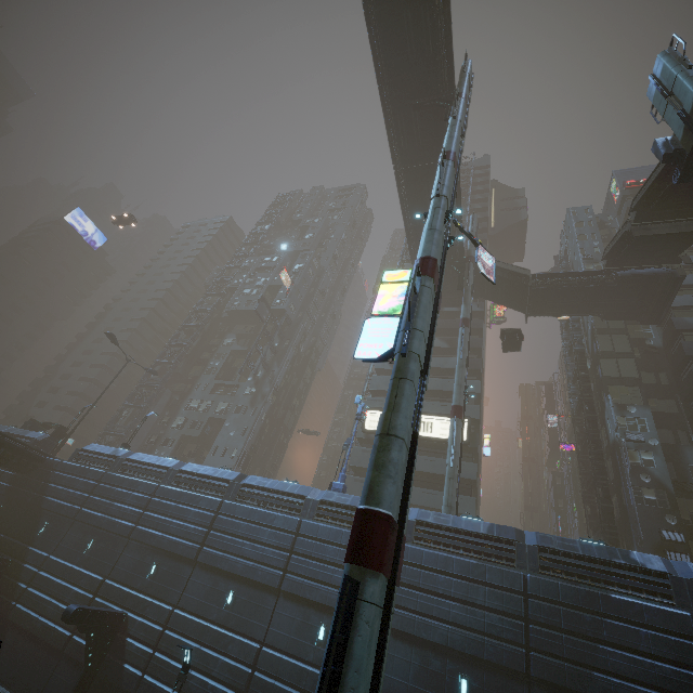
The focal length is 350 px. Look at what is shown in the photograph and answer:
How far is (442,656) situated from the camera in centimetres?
1528

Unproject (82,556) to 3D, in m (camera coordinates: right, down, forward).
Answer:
(-18.01, 14.31, 23.67)

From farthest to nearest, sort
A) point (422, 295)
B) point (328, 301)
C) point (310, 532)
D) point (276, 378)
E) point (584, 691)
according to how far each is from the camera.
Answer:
point (328, 301) > point (276, 378) > point (310, 532) > point (584, 691) > point (422, 295)

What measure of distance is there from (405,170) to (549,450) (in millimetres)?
44013

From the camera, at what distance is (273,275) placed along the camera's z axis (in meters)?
61.4

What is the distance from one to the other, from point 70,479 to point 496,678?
32092mm

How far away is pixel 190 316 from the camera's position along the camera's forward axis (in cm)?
6156

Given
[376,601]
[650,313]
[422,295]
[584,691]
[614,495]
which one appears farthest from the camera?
[650,313]

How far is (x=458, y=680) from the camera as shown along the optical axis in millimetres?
14664

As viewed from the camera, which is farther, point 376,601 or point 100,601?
point 100,601

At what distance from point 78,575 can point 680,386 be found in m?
49.2

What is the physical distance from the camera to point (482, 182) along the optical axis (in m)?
62.6

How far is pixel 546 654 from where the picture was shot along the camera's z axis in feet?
47.3

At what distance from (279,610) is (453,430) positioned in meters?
14.6

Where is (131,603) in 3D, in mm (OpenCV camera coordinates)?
(-12687, 15180, 20453)

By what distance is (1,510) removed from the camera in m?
28.6

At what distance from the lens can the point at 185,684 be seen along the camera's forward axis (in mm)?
17125

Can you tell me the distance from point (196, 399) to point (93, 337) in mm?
38308

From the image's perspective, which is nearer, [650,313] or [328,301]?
[650,313]

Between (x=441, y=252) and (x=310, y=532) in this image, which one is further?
(x=310, y=532)

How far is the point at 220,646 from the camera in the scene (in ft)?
58.2

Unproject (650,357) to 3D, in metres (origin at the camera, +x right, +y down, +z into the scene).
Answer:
(29.64, 1.11, 33.81)

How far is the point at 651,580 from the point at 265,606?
18.3 metres
